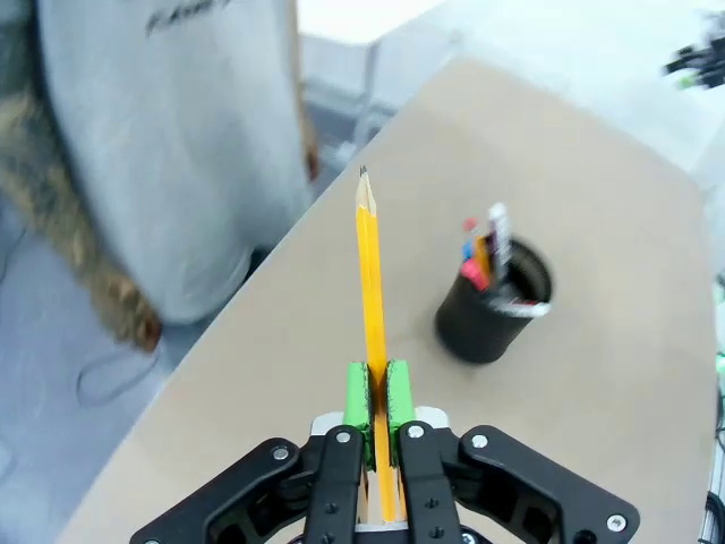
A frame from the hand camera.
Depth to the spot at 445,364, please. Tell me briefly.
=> Close to 0.379 metres.
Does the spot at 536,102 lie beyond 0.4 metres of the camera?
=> Yes.
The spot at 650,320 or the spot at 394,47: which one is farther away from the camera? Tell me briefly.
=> I'd go with the spot at 394,47.
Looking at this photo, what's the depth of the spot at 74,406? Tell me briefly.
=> Close to 1.092 metres.
